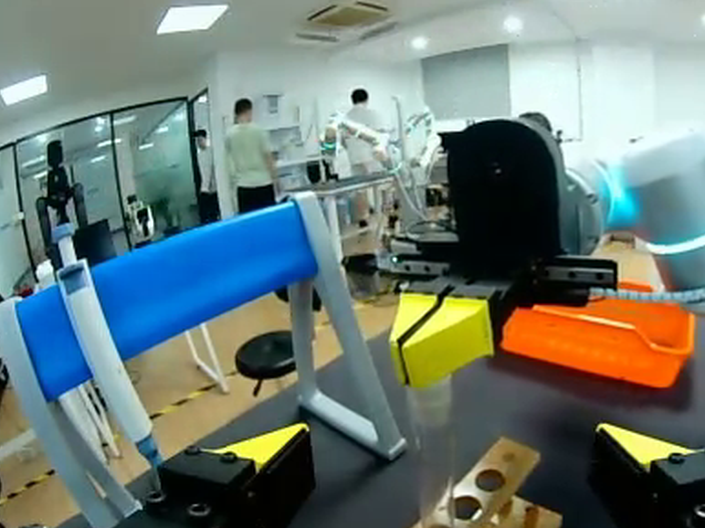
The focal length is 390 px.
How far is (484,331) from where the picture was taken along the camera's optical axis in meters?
0.15

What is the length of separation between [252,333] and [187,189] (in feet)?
12.87

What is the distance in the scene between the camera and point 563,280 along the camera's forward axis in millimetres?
182

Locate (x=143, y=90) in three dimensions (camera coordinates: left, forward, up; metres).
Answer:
(3.234, 4.715, 2.508)

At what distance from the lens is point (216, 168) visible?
476.0 cm

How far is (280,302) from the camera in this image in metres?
2.97

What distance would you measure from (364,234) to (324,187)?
1.42 m

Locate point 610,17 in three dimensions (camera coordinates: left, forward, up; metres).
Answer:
(-2.623, 2.961, 2.881)

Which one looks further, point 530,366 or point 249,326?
point 249,326

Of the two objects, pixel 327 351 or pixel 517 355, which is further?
pixel 327 351

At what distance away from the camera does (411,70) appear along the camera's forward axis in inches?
238.20

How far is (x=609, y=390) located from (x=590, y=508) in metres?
0.19

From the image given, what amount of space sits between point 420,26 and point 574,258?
4717 mm

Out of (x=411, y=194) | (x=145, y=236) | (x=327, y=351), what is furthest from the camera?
(x=411, y=194)

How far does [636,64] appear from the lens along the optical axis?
3.39 meters

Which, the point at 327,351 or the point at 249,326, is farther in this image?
the point at 249,326

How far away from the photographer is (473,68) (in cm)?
534.9

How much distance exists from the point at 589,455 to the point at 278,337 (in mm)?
1383

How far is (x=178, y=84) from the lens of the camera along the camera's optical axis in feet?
16.50

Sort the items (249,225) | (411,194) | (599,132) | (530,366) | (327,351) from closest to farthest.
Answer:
(249,225), (530,366), (327,351), (411,194), (599,132)

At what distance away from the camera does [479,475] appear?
0.24 metres

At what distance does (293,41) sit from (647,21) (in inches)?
167.72

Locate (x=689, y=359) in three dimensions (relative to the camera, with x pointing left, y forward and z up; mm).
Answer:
(-474, 387, -135)
